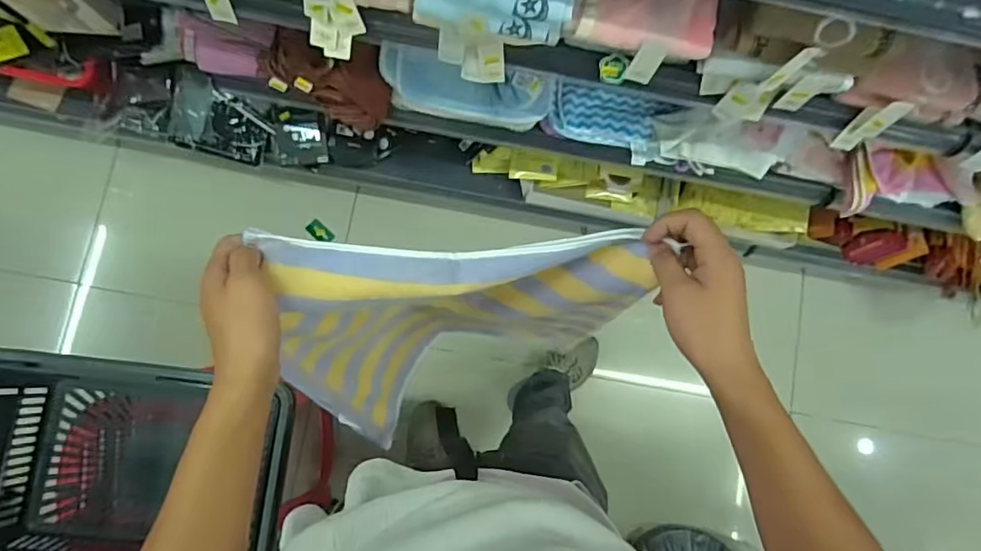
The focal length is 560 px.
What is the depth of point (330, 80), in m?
0.959
